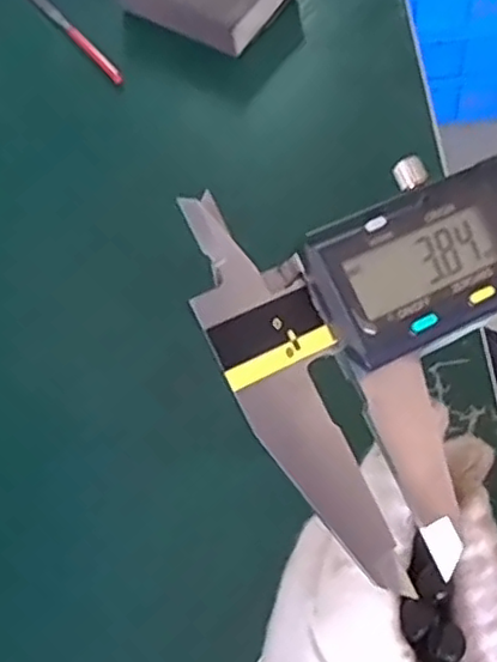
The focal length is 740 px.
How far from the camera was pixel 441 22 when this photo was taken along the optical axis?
1.230 m

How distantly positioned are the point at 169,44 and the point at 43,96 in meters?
0.091

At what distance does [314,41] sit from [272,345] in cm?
40.2

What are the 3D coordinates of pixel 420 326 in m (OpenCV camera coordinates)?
(0.034, -0.001, 0.139)

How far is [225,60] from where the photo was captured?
49.6 centimetres

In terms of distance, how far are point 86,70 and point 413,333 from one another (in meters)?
0.431

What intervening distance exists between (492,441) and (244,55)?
30.0 cm

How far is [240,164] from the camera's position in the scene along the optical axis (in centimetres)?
49.9

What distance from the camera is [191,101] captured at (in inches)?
19.53

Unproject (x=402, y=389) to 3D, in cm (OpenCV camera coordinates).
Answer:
(3.2, 1.2, 14.6)

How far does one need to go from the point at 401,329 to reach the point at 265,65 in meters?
0.390

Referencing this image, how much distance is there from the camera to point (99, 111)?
1.673 ft

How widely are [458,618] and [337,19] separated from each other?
1.448ft

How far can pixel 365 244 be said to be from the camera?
14.2 cm

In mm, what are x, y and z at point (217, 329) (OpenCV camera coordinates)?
(-5, 0, 141)

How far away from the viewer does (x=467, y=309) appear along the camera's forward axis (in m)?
0.143

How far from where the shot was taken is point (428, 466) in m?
0.144

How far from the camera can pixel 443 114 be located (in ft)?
4.463
